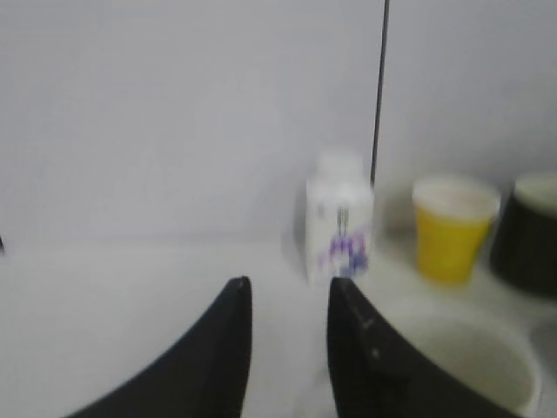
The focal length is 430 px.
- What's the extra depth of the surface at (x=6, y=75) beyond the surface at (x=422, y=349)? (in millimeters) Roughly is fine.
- 139 millimetres
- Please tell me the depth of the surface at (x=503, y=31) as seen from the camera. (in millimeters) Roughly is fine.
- 403 millimetres
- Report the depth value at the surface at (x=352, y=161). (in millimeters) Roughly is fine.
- 373 millimetres
